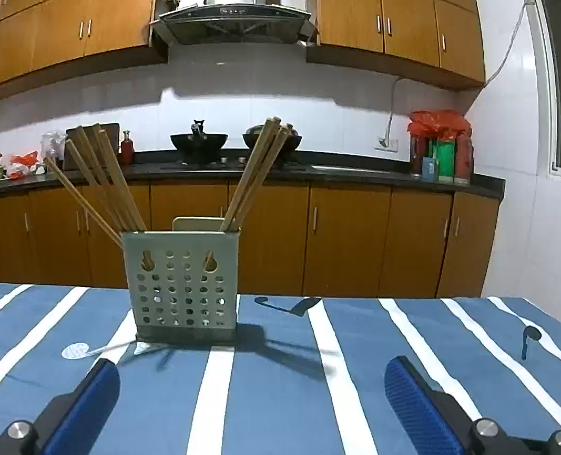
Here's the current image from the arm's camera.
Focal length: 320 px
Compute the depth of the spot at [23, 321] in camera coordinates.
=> 0.352 m
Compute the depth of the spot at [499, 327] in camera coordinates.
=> 0.444 m
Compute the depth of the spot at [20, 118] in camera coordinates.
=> 1.786 m
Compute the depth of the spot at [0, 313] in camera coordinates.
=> 0.359 m
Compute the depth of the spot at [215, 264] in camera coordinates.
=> 0.359 m
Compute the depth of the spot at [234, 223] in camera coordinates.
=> 0.331 m
